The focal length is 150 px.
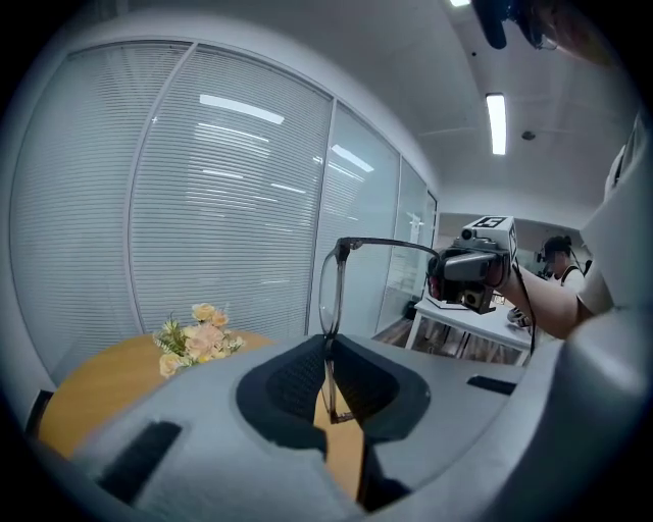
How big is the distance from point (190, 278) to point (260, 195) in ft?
1.903

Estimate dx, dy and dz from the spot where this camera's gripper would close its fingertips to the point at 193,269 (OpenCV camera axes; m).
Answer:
(-0.680, -0.002, 0.519)

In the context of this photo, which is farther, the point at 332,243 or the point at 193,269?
the point at 332,243

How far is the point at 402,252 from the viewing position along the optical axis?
76.75 inches

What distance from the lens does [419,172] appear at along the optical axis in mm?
2010

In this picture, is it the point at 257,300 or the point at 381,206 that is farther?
the point at 381,206

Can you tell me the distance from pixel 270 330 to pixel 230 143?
1.158 meters

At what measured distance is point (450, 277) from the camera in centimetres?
15.6

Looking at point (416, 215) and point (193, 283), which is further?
point (416, 215)

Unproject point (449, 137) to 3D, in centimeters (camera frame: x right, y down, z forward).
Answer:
(224.9, -226.3, 193.5)

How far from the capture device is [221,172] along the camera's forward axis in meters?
0.632

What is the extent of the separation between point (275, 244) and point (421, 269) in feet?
9.084

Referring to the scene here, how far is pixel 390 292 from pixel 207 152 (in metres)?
2.166

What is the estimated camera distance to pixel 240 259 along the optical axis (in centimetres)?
77.9

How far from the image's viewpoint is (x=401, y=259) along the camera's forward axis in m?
1.960

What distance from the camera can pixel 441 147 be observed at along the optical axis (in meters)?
2.301

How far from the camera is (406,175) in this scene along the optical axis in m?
1.776

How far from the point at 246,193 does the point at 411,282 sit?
259.4 cm

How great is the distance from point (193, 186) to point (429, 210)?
10.863ft

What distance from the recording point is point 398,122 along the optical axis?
1.504 m

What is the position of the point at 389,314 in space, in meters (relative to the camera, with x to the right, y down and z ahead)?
(0.870, 0.780, 2.018)

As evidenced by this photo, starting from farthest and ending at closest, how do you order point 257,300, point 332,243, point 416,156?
point 416,156, point 332,243, point 257,300

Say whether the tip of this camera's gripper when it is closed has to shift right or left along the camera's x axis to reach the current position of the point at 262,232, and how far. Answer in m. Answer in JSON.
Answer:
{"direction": "left", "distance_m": 0.377}

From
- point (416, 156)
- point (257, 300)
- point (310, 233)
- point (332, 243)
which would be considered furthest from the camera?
point (416, 156)

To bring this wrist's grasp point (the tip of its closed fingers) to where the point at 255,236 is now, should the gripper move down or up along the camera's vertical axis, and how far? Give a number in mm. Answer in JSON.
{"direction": "up", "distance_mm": 184}

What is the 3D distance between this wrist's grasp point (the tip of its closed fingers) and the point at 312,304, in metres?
1.079

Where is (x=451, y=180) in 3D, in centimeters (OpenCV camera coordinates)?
(276.9, -175.7, 267.2)
